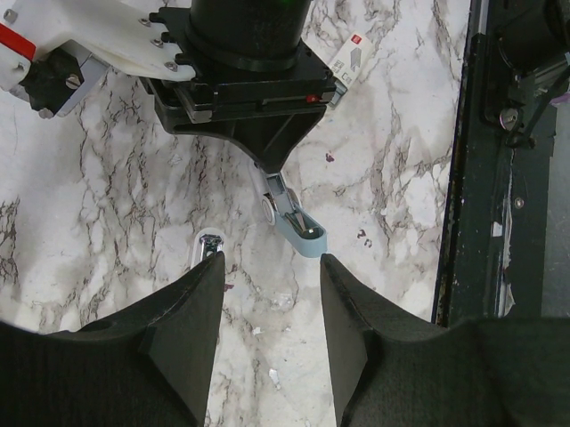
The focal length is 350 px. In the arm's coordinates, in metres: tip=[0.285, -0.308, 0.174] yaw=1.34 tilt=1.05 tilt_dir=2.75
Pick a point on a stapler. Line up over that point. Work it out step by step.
Stapler: pixel (298, 229)
Spot straight below the gripper: (229, 267)
Error right in the image ≈ 0.045 m
Error up in the image ≈ 0.027 m
Image right, in the arm's axes = (cos(yaw), sin(yaw)) = (cos(1.34), sin(1.34)) = (0.229, 0.973)
Image up, in the arm's axes = (-sin(yaw), cos(yaw)) = (-0.973, 0.229)
Move = error right · image right + error up · image up = 0.045 · (0.229, 0.973) + 0.027 · (-0.973, 0.229) = (-0.016, 0.050) m
Goal = tip + move = (0.285, -0.308) + (-0.016, 0.050) = (0.269, -0.258) m
Length of the move = √((-0.016)² + 0.050²) = 0.052 m
Lined up to begin with (within 0.02 m)? 0.052 ≥ 0.02, so no
